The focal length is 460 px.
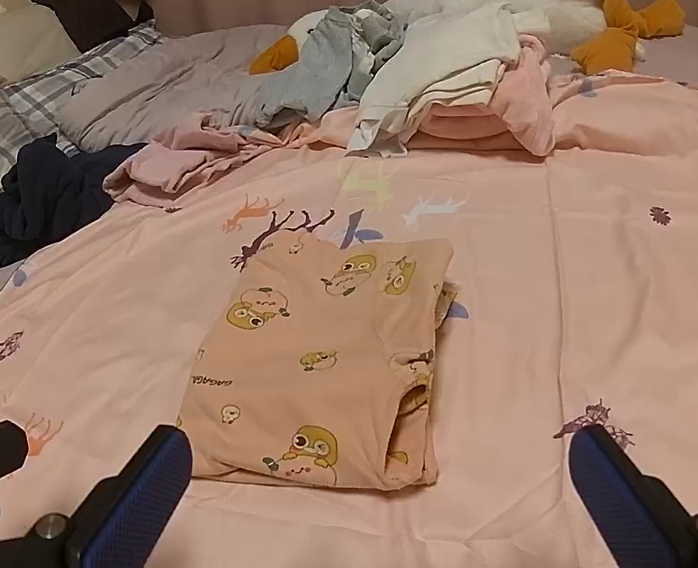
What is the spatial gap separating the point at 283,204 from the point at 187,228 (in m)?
0.126

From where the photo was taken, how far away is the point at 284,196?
0.567 metres

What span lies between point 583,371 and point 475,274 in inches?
5.32

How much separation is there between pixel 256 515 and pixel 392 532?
82 millimetres

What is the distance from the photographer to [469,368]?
305 mm

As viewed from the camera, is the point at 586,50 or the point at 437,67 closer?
the point at 437,67

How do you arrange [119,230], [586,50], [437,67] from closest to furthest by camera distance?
[437,67], [119,230], [586,50]

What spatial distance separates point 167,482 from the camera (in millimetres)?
94

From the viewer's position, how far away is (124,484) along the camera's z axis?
81mm

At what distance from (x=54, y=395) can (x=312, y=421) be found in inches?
10.87

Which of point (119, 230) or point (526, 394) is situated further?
point (119, 230)

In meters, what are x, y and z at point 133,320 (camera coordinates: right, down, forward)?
(-0.219, 0.035, 0.421)

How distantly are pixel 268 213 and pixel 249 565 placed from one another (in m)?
0.408

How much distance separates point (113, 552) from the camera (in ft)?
0.220

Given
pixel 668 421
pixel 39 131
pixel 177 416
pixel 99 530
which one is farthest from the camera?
pixel 39 131

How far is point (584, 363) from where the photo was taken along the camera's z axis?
28.7 cm

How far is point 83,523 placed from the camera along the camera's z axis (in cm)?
6.7

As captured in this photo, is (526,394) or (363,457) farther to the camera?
(526,394)

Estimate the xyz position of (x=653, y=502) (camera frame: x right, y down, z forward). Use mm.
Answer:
(58, 42, 66)

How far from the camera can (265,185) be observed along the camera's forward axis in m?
0.578

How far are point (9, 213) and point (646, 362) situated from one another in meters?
0.802

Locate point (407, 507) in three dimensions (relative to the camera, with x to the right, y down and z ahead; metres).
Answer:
(0.031, 0.125, 0.232)

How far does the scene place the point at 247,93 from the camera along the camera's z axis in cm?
74.4
